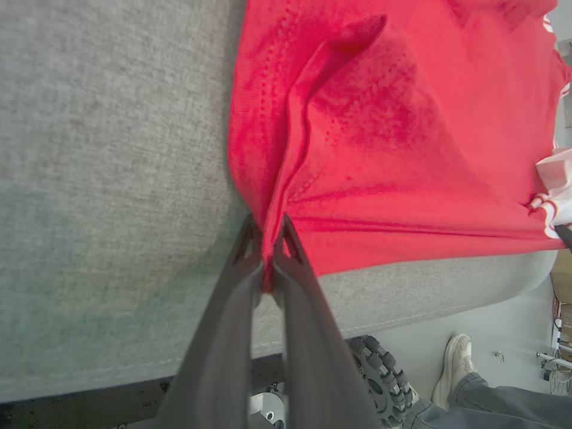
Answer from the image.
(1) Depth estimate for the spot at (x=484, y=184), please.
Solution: 19.7cm
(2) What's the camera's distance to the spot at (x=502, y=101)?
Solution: 22.1cm
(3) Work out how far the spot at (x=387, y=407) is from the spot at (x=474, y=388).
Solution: 58.1cm
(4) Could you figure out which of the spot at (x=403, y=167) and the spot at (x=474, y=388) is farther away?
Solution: the spot at (x=474, y=388)
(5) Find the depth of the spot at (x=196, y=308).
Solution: 9.7cm
